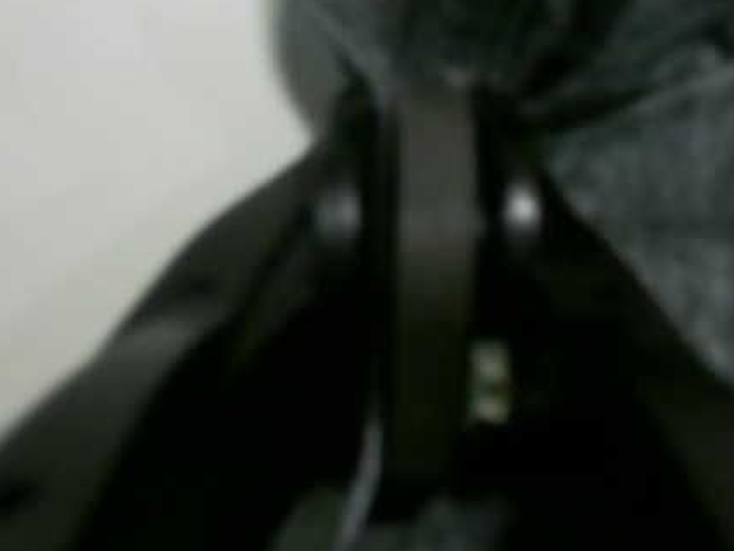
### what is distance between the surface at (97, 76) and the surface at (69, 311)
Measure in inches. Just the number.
1.1

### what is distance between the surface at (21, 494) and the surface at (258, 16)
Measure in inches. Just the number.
2.6

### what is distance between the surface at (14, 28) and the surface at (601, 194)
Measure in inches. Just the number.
2.8

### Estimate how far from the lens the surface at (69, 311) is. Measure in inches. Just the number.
4.6

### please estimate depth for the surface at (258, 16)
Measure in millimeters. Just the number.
112

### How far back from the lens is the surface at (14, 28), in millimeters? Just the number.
108

